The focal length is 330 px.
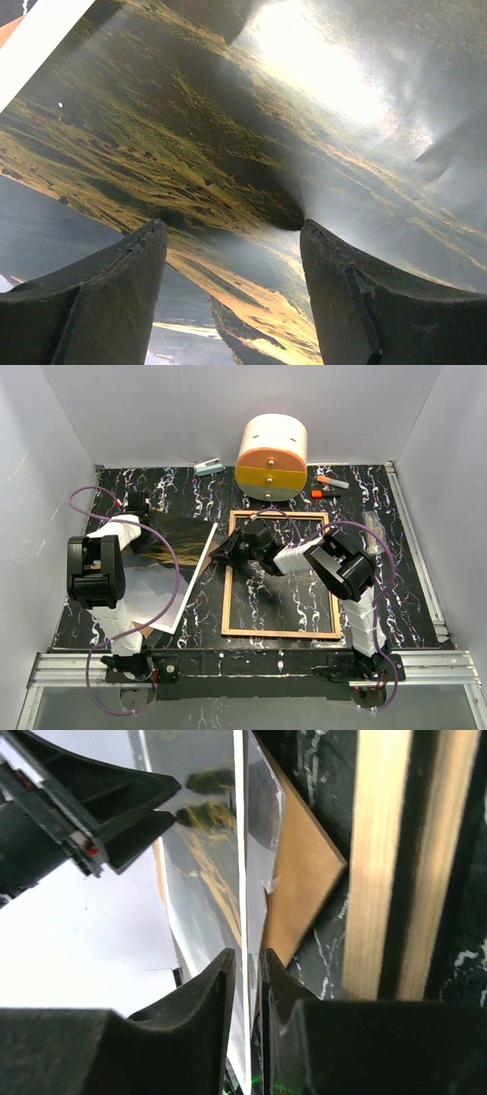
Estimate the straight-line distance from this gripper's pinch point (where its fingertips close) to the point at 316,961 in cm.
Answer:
3.5

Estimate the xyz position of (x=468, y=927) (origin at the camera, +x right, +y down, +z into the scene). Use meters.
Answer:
(0.058, 0.004, 0.081)

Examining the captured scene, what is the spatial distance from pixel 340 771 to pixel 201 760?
14.3 centimetres

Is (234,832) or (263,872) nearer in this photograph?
(263,872)

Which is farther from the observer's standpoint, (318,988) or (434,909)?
(318,988)

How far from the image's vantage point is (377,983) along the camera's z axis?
0.293 feet

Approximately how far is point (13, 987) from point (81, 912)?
17.0cm

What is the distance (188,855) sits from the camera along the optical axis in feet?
1.032

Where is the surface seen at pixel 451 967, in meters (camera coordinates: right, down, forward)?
(0.058, 0.015, 0.089)

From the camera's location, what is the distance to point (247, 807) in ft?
0.547

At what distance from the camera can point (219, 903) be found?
26.3 cm

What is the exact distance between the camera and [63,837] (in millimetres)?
250

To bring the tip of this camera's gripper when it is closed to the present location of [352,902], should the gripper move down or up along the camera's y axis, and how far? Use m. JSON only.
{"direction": "up", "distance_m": 0.022}

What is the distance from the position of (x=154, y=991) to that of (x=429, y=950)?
66.0 cm

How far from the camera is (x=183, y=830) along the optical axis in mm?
312

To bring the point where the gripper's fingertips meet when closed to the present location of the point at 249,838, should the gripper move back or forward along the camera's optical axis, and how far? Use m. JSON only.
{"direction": "forward", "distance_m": 0.024}

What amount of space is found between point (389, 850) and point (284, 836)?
73 mm

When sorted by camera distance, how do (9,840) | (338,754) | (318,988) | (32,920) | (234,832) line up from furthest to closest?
(32,920) → (9,840) → (234,832) → (318,988) → (338,754)

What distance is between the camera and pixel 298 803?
0.126m

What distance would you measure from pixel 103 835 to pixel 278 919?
152 millimetres

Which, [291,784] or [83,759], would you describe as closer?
[291,784]

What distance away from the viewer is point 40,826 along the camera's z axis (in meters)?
0.267

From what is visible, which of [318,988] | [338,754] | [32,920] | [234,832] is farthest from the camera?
[32,920]

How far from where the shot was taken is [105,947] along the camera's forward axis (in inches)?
24.04

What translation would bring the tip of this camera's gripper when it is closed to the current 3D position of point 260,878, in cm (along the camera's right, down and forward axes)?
(0.8, -3.7, 2.4)

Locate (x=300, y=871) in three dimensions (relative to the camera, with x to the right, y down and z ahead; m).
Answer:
(0.024, -0.017, 0.139)

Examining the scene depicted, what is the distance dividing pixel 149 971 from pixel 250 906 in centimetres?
51.8
